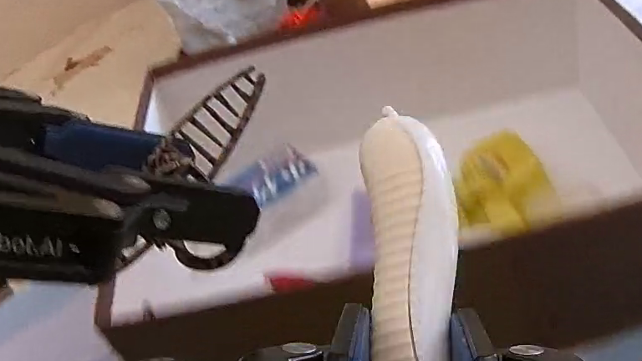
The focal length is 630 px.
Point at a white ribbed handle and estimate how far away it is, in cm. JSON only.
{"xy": [408, 180], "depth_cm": 16.1}
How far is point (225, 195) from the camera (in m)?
0.187
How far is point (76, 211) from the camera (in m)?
0.122
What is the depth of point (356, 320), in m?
0.117
